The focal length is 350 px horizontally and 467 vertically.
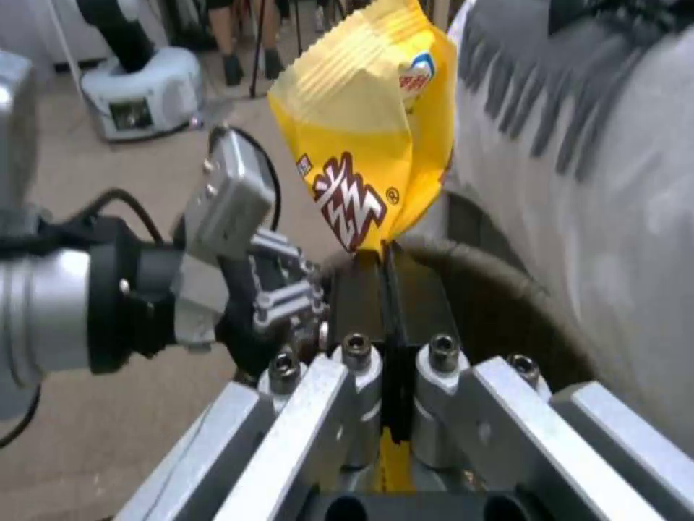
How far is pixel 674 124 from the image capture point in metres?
0.297

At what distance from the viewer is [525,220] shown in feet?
1.563

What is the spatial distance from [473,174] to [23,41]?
2722 mm

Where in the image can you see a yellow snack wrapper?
[369, 130]

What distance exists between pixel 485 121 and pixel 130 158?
1580 millimetres

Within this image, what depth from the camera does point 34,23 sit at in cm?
215.6

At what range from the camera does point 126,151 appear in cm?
163.4

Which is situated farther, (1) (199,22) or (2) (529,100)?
(1) (199,22)

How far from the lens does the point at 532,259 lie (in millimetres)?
469

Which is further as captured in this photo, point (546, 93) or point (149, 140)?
point (149, 140)

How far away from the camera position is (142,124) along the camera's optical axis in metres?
1.671

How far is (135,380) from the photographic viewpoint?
2.643 feet

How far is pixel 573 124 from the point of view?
391 mm

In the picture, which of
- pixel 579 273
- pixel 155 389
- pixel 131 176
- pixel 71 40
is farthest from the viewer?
pixel 71 40

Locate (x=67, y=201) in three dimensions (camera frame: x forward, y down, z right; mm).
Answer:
(1368, -168, -1102)

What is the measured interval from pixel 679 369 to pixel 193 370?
83.1cm

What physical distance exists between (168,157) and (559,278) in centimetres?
159.6

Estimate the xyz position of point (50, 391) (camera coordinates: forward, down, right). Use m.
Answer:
(0.800, 0.228, -0.684)
